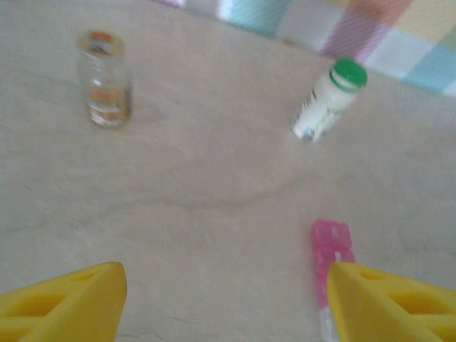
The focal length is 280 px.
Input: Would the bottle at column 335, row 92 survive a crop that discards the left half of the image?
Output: yes
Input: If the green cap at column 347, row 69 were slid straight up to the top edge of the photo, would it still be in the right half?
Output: yes
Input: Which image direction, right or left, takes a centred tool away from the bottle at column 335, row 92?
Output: left
